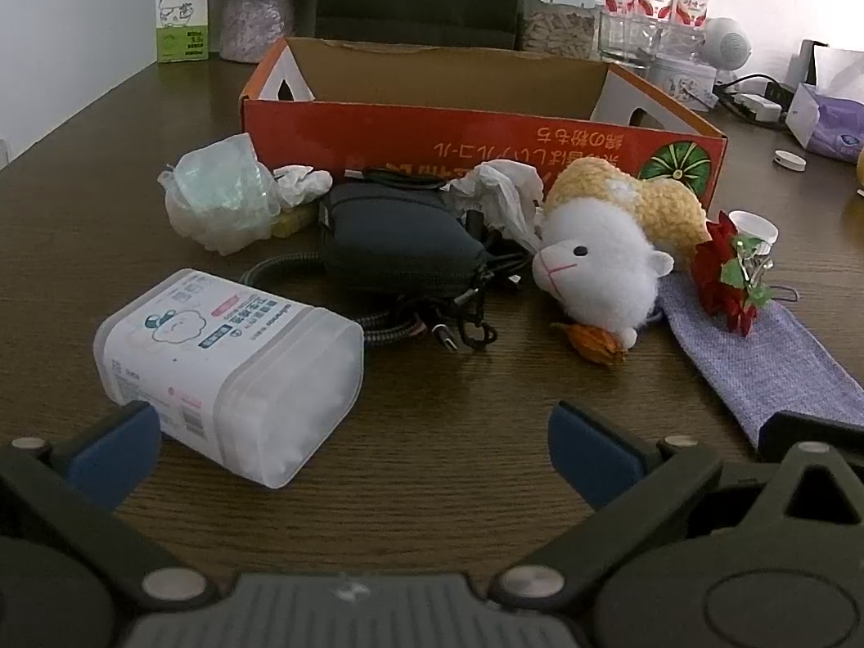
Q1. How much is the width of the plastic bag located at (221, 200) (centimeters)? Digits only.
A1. 5.8

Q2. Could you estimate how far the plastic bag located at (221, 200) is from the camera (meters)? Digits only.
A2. 0.304

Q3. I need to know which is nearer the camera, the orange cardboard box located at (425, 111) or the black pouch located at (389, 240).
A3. black pouch

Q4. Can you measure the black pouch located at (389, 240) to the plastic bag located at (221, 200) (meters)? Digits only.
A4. 0.096

